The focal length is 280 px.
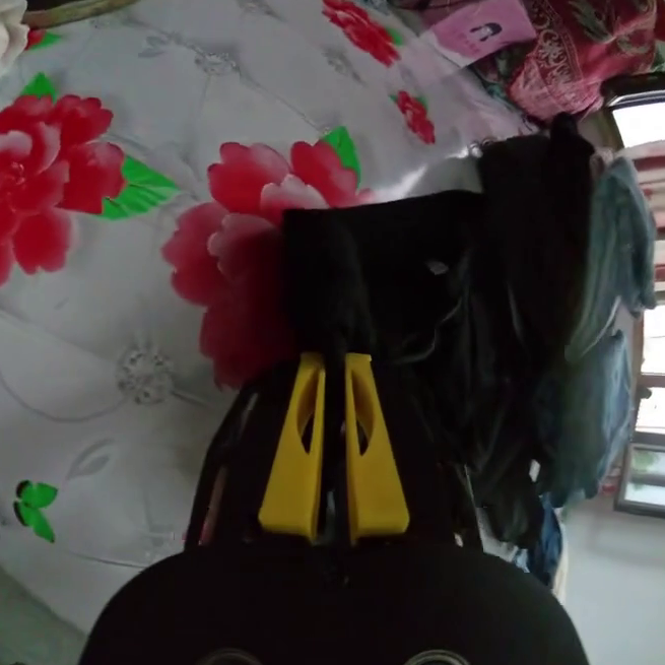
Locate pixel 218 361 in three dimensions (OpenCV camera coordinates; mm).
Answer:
(-74, 18, 176)

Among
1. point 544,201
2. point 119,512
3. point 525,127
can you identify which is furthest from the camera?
point 525,127

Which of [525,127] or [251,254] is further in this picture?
[525,127]

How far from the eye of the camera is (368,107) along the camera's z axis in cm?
27.2

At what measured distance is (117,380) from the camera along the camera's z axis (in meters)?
0.137

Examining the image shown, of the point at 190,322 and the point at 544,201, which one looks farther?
the point at 544,201

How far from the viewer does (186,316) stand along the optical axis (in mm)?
165

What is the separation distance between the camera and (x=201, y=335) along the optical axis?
0.170 m

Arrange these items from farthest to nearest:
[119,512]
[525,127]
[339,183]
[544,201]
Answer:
[525,127] > [544,201] > [339,183] > [119,512]

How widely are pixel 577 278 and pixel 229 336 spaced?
530mm

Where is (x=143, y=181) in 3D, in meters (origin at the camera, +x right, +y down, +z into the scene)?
(-0.122, -0.099, 0.147)

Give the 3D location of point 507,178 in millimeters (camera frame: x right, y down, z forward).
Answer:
(302, -276, 403)

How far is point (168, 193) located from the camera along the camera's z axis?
157 mm

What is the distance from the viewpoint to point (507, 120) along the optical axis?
26.57 inches

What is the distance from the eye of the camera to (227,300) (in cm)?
18.2

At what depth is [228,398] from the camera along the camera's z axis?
179 millimetres

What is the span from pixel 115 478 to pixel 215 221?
0.175 metres

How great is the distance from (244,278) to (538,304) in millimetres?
531

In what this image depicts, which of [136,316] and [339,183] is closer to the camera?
[136,316]

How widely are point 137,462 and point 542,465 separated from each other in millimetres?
806

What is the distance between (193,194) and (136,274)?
0.215ft

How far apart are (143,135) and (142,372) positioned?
159 mm

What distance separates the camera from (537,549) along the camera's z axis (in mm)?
693
